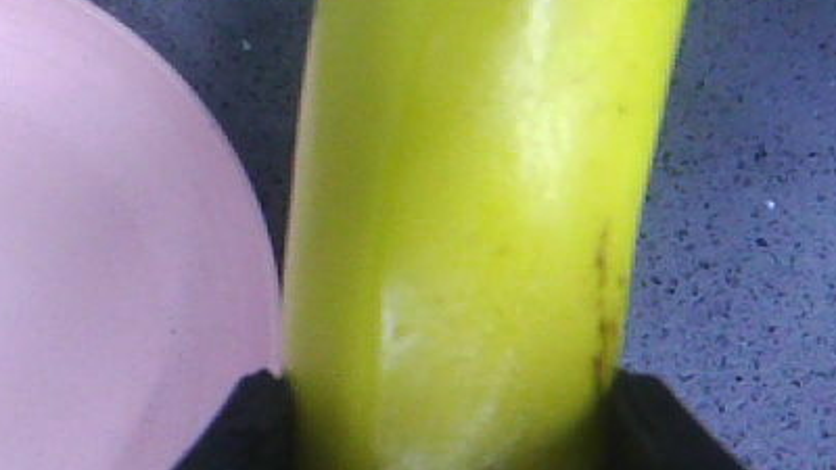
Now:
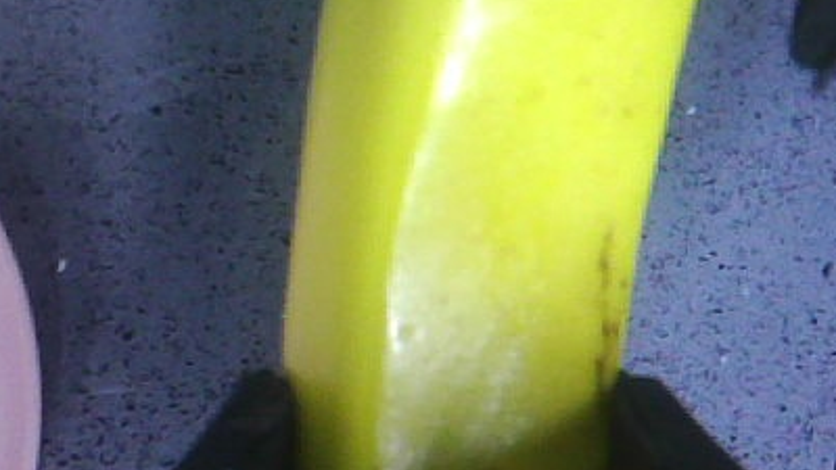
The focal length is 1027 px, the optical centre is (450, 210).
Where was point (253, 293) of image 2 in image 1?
hidden
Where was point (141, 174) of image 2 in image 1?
hidden
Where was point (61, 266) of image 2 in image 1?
hidden
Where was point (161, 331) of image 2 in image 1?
hidden
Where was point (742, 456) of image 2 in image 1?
out of view
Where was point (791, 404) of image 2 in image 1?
out of view
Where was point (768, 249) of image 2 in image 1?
out of view
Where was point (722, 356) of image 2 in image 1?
out of view
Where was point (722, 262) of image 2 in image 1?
out of view
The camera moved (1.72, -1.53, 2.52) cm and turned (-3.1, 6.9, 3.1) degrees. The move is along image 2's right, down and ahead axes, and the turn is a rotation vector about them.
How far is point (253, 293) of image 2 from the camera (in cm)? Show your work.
Same point in image 1: hidden, so can't triangulate
Estimated depth ≈ 25.2 cm
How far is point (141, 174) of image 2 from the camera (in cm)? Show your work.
Same point in image 1: hidden, so can't triangulate
Estimated depth ≈ 25.0 cm
